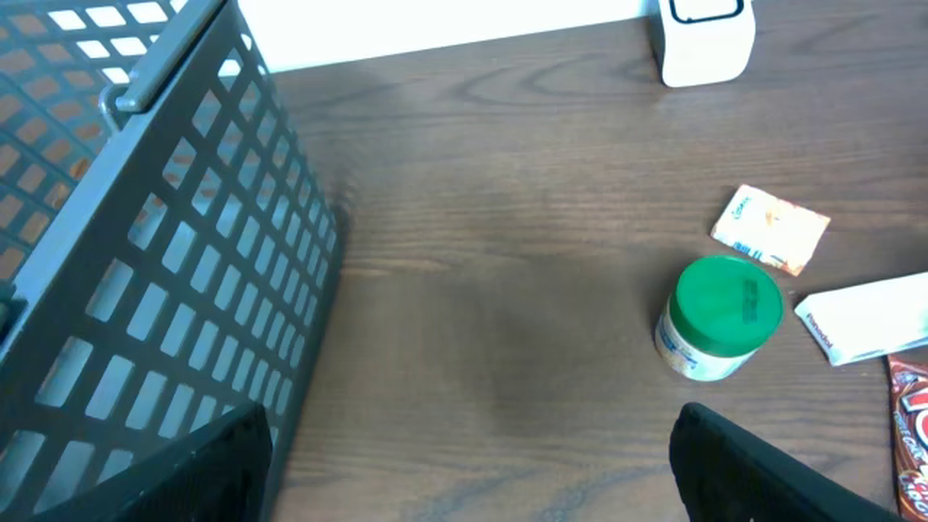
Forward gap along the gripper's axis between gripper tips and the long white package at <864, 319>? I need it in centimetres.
22.1 centimetres

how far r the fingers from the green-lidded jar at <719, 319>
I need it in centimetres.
26.6 centimetres

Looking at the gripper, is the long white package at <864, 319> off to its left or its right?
right

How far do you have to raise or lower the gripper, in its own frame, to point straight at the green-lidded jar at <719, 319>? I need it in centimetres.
down 9.6 centimetres

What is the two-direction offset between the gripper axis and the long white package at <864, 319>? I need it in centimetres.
right 29.4 centimetres / down 11.8 centimetres

